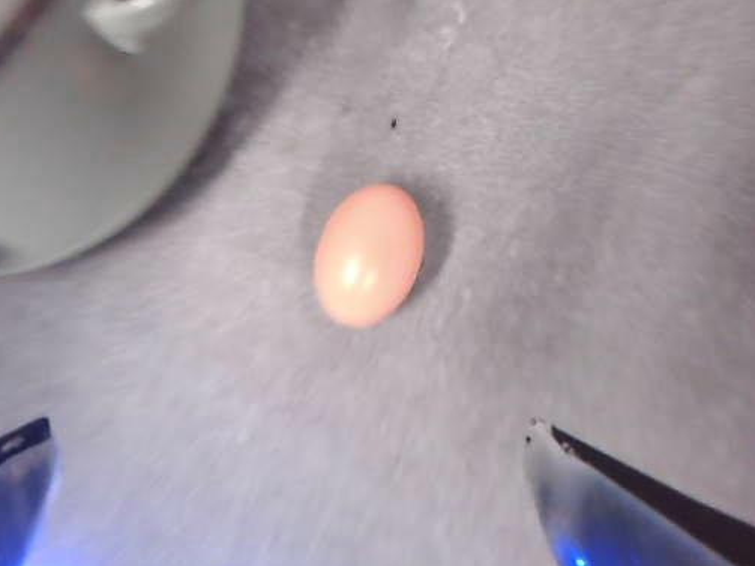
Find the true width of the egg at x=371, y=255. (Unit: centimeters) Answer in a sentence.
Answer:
The span of the egg at x=371, y=255 from edge to edge is 4.3cm.
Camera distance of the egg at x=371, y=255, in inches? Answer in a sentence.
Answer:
In camera coordinates, the egg at x=371, y=255 has a depth of 10.6in.
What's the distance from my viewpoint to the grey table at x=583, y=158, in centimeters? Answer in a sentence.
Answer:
In camera coordinates, the grey table at x=583, y=158 has a depth of 28.8cm.
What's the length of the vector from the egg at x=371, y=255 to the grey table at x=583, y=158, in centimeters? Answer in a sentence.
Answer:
A string stretched from the egg at x=371, y=255 to the grey table at x=583, y=158 would measure 10.3cm.
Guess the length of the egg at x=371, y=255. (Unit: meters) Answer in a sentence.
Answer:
In real life, the egg at x=371, y=255 is about 0.061m long.
